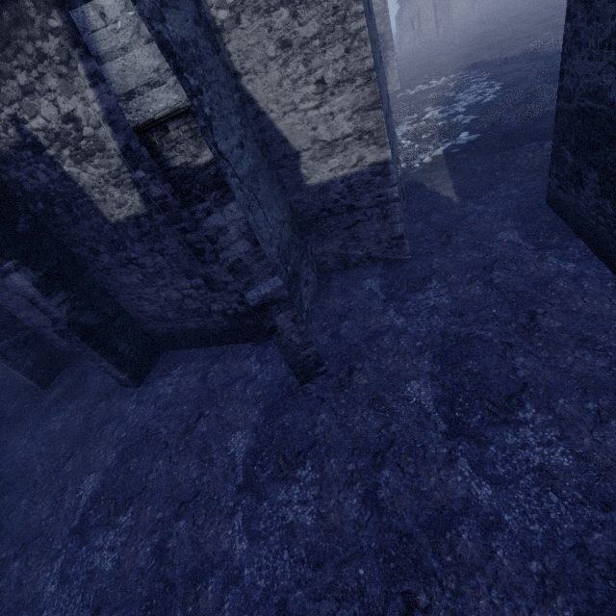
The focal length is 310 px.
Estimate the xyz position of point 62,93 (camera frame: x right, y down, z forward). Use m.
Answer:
(-3.66, -3.18, 4.58)

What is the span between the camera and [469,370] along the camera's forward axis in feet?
16.7

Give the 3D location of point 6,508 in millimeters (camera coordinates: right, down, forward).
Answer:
(-6353, 4225, 6484)

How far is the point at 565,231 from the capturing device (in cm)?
668

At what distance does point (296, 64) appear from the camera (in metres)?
5.72

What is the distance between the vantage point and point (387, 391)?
533cm

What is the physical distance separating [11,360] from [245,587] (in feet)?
31.7

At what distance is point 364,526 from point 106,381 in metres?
8.10

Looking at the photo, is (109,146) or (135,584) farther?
(109,146)

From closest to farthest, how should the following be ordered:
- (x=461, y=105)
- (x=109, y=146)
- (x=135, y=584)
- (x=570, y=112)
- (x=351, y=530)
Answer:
(x=351, y=530) < (x=135, y=584) < (x=109, y=146) < (x=570, y=112) < (x=461, y=105)

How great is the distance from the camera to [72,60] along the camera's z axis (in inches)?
167

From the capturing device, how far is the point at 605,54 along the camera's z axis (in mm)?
4637

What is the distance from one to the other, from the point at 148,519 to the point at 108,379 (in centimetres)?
502

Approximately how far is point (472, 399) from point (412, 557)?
227 cm

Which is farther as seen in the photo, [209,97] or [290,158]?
[290,158]

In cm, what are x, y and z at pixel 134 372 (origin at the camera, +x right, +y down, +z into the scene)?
(-447, 165, 793)

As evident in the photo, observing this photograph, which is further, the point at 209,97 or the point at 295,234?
the point at 295,234

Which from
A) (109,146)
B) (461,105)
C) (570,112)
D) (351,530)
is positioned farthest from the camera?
(461,105)

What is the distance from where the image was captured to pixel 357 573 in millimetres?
3658

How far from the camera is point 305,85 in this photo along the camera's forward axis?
5.90 metres

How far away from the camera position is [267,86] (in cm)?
604

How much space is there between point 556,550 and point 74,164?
860 centimetres

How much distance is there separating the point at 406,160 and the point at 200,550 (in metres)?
13.7
